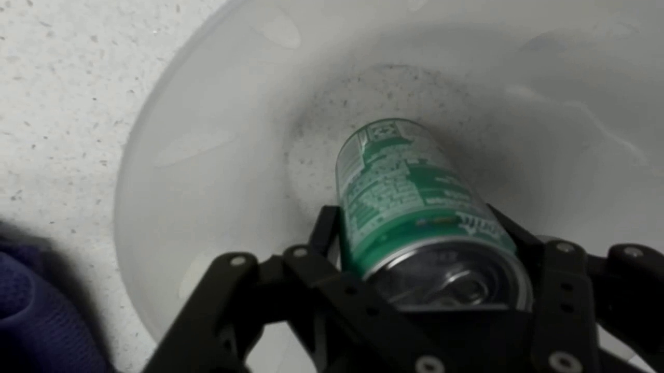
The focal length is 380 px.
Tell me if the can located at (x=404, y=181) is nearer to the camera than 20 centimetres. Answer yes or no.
yes
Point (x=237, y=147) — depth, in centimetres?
19.8
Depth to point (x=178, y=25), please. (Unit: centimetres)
17.1
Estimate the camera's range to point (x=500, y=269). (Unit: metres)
0.119
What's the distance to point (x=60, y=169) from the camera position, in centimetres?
20.0
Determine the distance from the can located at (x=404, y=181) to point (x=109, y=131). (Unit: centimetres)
15.2
